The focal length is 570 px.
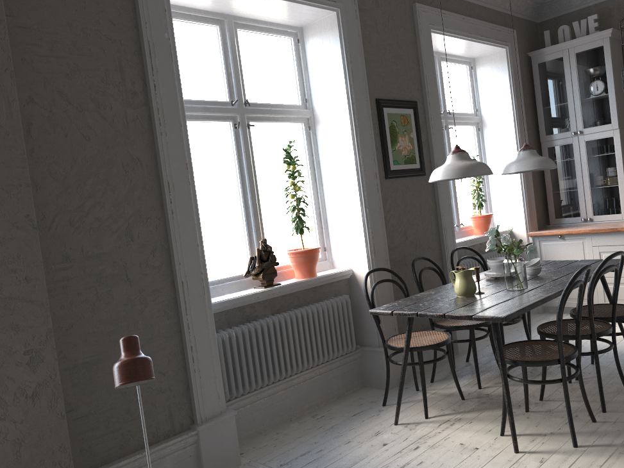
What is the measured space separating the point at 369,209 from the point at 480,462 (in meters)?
1.90

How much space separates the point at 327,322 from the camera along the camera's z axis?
3986 mm

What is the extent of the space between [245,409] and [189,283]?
3.26 ft

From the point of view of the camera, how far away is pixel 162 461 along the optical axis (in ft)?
9.68

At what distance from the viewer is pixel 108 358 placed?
2.82 metres

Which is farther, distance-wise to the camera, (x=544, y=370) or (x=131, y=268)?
(x=544, y=370)

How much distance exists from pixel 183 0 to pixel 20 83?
1.30 m

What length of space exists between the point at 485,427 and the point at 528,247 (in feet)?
3.55

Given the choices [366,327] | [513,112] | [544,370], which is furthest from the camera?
[513,112]

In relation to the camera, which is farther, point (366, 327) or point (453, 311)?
point (366, 327)

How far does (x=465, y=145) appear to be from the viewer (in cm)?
1248

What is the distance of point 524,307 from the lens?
298cm

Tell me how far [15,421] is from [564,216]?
5.42 metres

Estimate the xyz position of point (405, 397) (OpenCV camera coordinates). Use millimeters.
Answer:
(654, 1140, 3951)

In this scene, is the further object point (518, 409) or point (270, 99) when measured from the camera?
point (270, 99)

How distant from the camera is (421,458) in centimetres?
300

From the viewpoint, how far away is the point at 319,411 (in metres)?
3.90

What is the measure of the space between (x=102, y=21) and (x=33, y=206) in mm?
1064

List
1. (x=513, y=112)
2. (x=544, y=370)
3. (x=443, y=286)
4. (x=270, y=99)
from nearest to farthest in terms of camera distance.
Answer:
(x=544, y=370)
(x=443, y=286)
(x=513, y=112)
(x=270, y=99)

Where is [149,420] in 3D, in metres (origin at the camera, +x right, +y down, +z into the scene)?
(-0.83, 0.95, 2.95)

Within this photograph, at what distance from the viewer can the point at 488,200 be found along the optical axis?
6088 mm

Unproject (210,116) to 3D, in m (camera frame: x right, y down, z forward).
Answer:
(-0.67, -0.77, 3.76)

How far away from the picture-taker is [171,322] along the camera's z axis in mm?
3057
